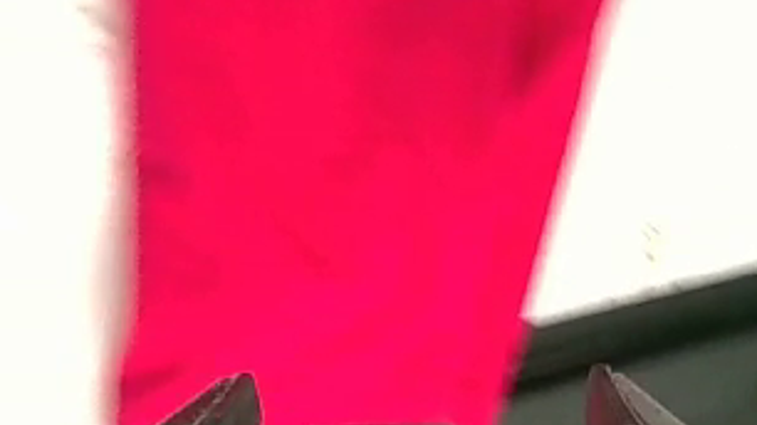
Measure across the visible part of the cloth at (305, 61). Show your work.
Actual size ≈ 16.1 cm
Edge pixels: (132, 61), (587, 61)
Size in the image = 587 - 132 = 455 px
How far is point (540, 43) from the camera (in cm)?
34.7
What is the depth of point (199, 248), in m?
0.328
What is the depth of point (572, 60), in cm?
35.6
